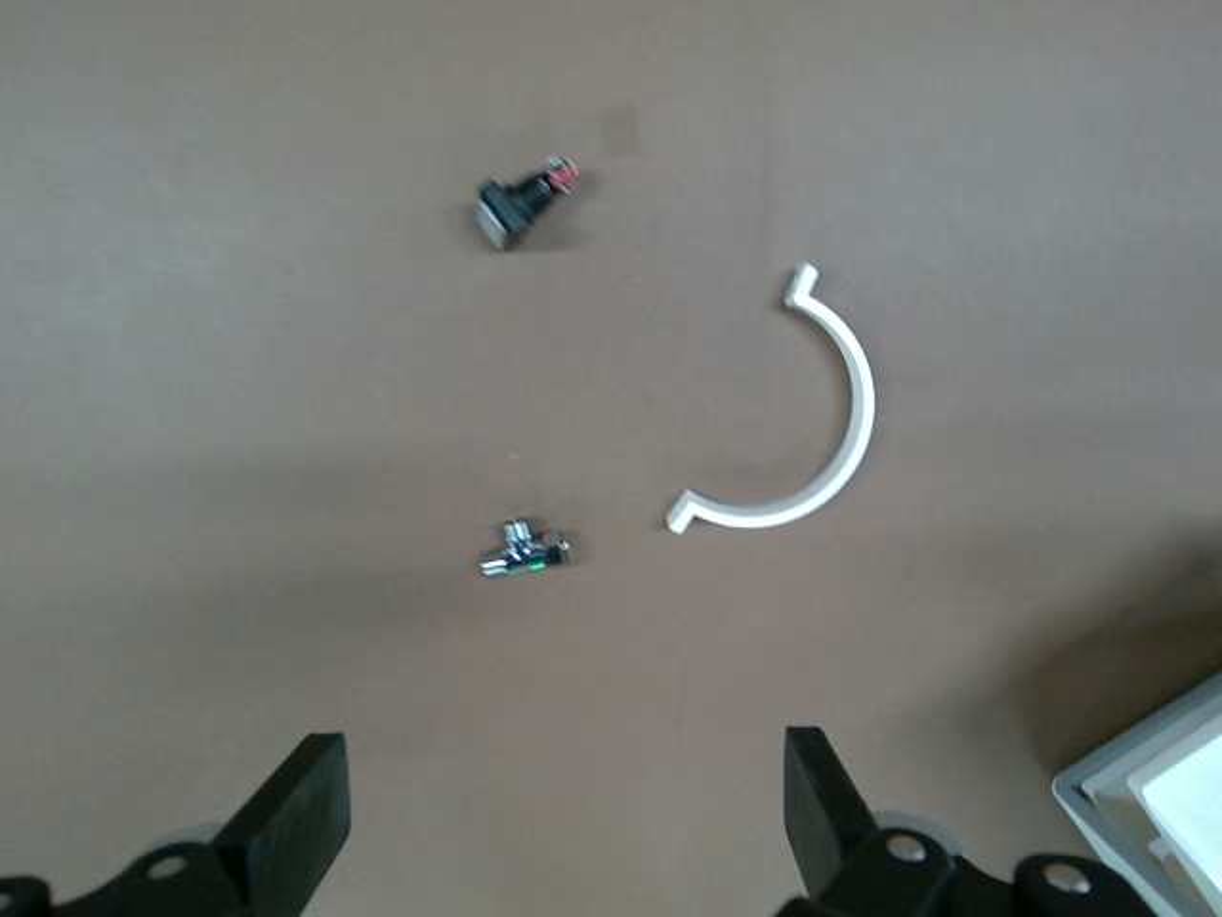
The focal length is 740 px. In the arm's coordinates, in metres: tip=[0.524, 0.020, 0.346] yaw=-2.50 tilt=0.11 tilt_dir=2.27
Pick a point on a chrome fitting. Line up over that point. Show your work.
Chrome fitting: at (526, 554)
Spot straight below the gripper: (598, 457)
Error right in the image: about -0.051 m
Error up in the image: about -0.064 m
Image right, in the arm's axes = (cos(yaw), sin(yaw)) = (cos(-2.50), sin(-2.50)) = (-0.801, -0.598)
Image up, in the arm's axes = (-sin(yaw), cos(yaw)) = (0.598, -0.801)
Move = error right * image right + error up * image up = -0.051 * (-0.801, -0.598) + (-0.064) * (0.598, -0.801) = (0.003, 0.082) m
Target = tip + move = (0.524, 0.020) + (0.003, 0.082) = (0.527, 0.102) m
Distance to move = sqrt(0.003^2 + 0.082^2) = 0.082 m
Lined up before moving (within 0.02 m)? 0.082 >= 0.02, so no
